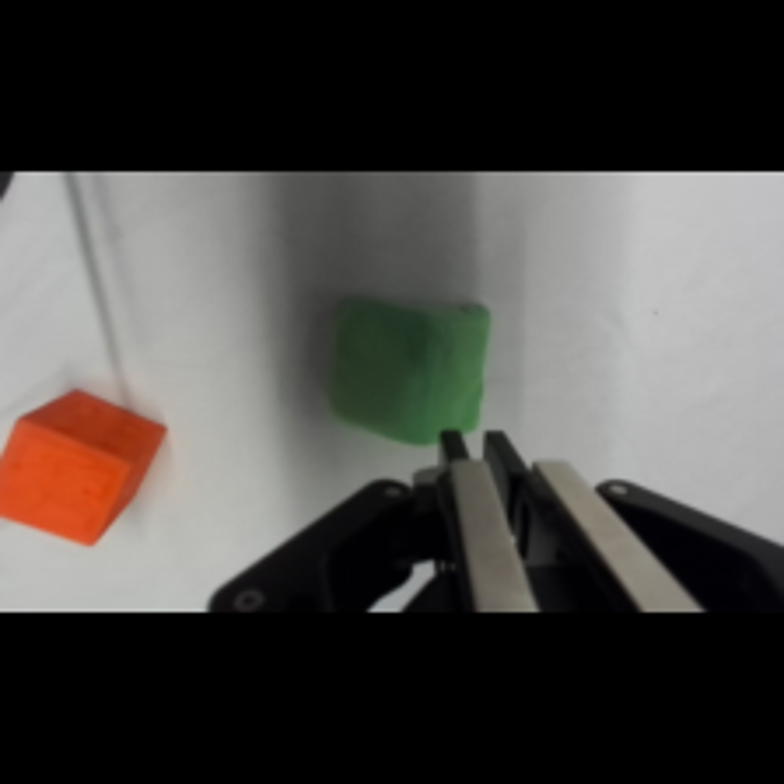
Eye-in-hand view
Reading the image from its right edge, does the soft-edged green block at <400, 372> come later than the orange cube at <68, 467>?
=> no
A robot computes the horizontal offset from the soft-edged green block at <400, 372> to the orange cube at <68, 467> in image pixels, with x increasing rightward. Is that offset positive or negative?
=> negative
